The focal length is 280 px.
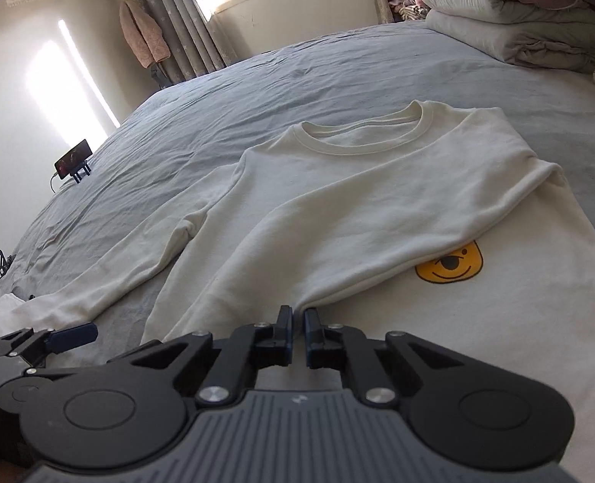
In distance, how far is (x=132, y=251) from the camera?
11.28 inches

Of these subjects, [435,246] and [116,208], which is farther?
[116,208]

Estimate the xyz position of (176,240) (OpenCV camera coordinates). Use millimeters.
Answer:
(-112, -1, 246)

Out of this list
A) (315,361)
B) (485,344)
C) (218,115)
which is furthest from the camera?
(218,115)

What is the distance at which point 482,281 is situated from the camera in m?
0.137

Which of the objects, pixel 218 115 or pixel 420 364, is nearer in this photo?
pixel 420 364

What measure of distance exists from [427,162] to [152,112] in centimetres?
127.0

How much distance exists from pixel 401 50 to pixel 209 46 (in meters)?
1.940

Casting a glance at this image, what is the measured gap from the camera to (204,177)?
0.331 meters

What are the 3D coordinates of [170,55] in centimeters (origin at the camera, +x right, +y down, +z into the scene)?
(-107.9, -159.2, 186.1)

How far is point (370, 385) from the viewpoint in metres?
0.060

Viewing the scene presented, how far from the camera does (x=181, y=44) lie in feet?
5.826

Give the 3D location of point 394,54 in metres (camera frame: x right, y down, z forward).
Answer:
(0.224, -0.436, 0.527)

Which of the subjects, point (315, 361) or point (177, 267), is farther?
point (177, 267)

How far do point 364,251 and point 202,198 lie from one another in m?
0.198

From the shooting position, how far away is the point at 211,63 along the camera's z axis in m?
1.939

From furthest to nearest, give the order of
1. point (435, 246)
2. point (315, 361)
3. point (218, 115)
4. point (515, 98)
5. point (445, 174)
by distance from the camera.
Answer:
point (218, 115) > point (515, 98) > point (445, 174) > point (435, 246) > point (315, 361)

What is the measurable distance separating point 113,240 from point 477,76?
0.601 meters

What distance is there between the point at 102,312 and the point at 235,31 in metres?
2.430

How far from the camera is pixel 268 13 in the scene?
1691mm

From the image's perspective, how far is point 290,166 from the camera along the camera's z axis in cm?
28.3

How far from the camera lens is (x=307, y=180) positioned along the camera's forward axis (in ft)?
0.839

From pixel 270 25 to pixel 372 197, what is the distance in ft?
7.626
